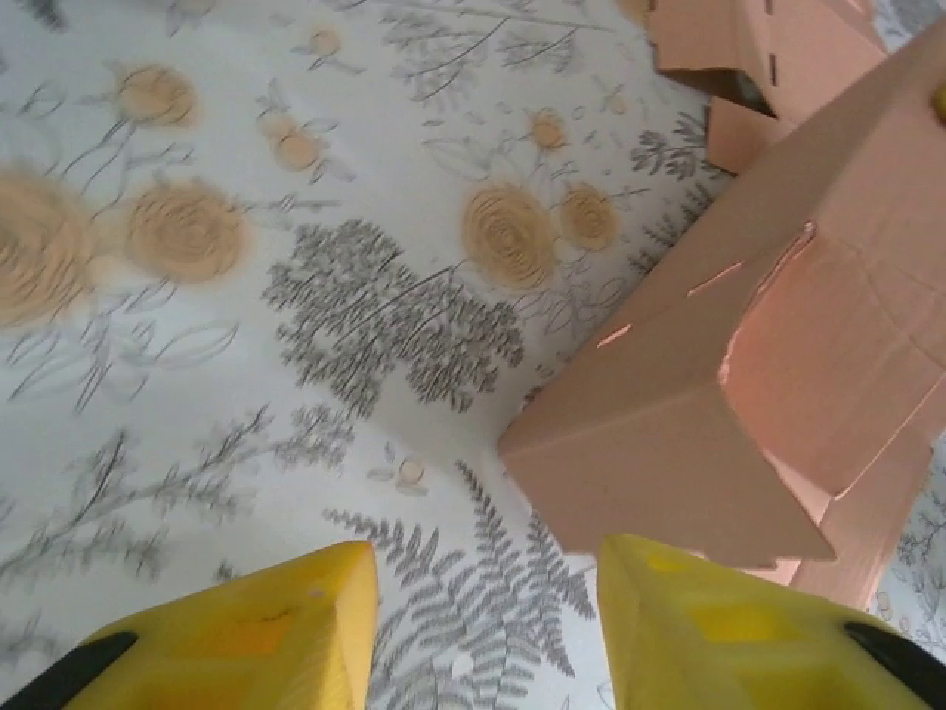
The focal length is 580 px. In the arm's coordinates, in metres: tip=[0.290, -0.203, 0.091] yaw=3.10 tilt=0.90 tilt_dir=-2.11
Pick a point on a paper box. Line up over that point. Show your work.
Paper box: at (717, 385)
Spot straight below the gripper: (344, 556)
Offset right in the picture: about 0.036 m
Offset up in the picture: about 0.030 m
Picture right, in the arm's axes = (cos(yaw), sin(yaw)) = (cos(3.10), sin(3.10)) = (-0.999, 0.042)
Picture up, in the arm's axes = (-sin(yaw), cos(yaw)) = (-0.042, -0.999)
Move = offset right * picture right + offset up * picture up = 0.036 * (-0.999, 0.042) + 0.030 * (-0.042, -0.999) = (-0.037, -0.028) m
Target = tip + move = (0.290, -0.203) + (-0.037, -0.028) = (0.253, -0.231) m
Length of the move = sqrt((-0.037)^2 + (-0.028)^2) = 0.046 m
Lined up before moving (within 0.02 m)? 0.046 >= 0.02, so no
